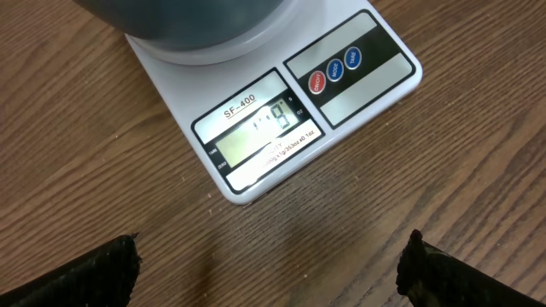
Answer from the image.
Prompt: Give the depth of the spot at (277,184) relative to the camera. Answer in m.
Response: 0.184

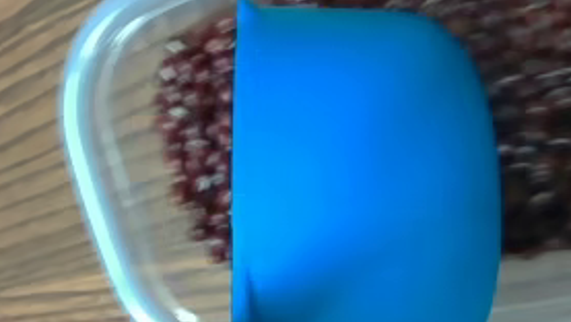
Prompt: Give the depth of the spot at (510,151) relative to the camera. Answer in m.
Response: 0.177

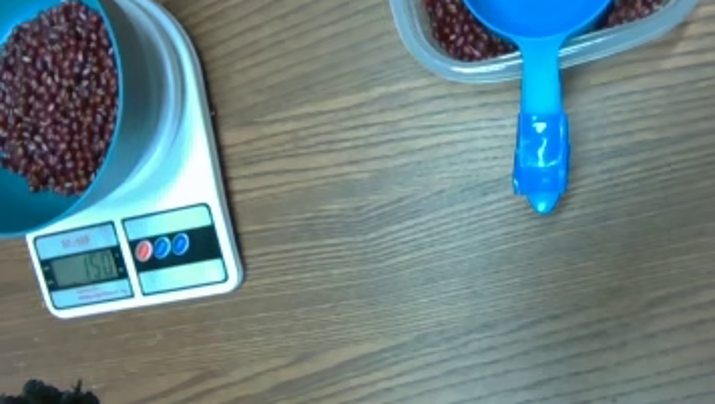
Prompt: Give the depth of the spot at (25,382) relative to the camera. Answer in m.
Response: 0.516

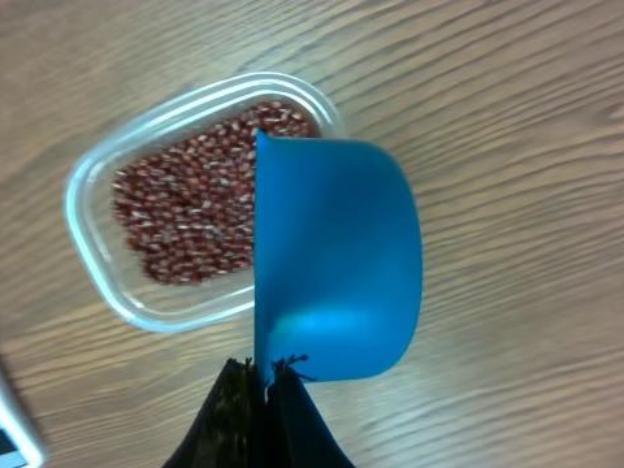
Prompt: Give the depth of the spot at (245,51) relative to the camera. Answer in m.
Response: 0.270

